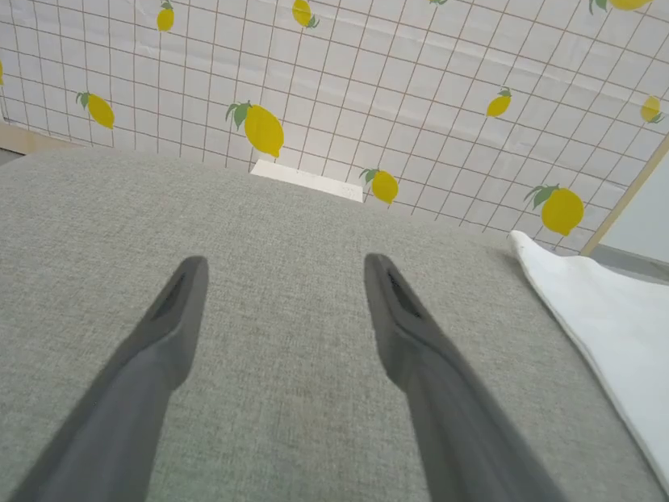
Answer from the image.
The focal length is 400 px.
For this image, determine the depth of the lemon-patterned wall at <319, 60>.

68.5 cm

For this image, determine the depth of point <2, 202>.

19.7 cm

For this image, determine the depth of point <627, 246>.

108.4 cm

